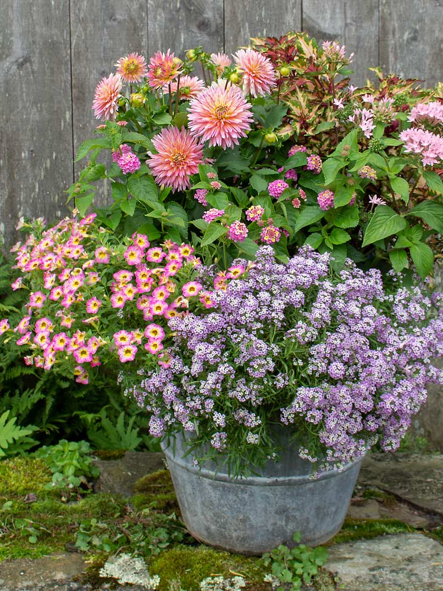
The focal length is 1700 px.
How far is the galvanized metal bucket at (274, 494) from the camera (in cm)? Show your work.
Edge pixels: (161, 447), (361, 467)
Actual size ~ 33.1 cm
Size in the image = sqrt((361 - 161)**2 + (467 - 447)**2) = 201 px
Distance = focal length * actual size / size in the image = 1700 * 33.1 / 201 = 280.0 cm
